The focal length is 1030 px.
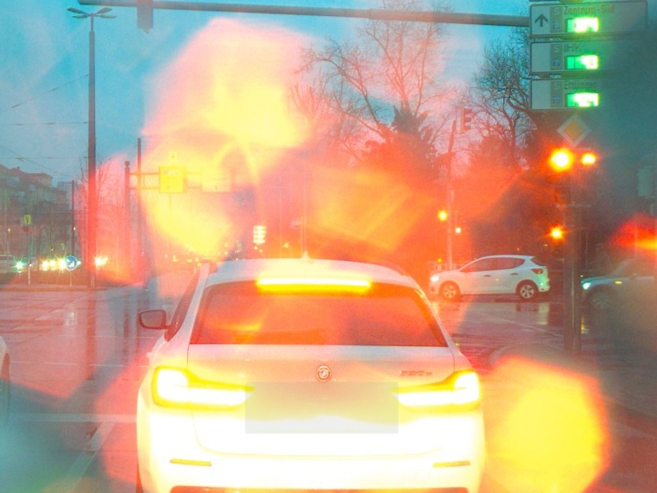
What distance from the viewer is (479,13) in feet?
55.0

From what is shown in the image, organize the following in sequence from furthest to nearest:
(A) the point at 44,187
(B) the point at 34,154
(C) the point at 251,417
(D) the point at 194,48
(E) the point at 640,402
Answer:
(D) the point at 194,48, (A) the point at 44,187, (B) the point at 34,154, (E) the point at 640,402, (C) the point at 251,417

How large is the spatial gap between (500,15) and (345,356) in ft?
42.0

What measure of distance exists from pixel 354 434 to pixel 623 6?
13.3m

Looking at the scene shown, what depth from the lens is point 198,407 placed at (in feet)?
15.8

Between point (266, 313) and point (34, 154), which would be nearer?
point (266, 313)

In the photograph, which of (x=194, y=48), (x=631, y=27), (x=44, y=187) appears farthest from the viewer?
(x=194, y=48)

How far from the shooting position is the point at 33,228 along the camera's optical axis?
47581mm

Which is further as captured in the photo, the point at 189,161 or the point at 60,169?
the point at 189,161

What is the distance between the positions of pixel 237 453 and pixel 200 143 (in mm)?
64881

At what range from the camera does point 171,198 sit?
68653mm

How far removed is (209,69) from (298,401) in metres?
64.9

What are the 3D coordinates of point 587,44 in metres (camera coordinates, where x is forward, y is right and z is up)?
(16.63, 4.05, 3.04)

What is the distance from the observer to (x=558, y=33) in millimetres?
16699

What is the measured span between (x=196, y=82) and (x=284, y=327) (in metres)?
64.8

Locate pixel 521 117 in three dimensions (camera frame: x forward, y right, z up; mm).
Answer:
(16830, 3081, 1962)

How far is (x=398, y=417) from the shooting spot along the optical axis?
4902 millimetres

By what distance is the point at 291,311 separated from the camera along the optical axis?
491 cm

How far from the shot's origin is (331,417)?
15.9ft

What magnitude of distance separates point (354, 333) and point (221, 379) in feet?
2.18

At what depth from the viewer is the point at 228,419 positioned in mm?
4825

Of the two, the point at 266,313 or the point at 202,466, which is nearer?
the point at 202,466

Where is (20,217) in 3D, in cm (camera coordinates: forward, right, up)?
(4739, -1446, 129)
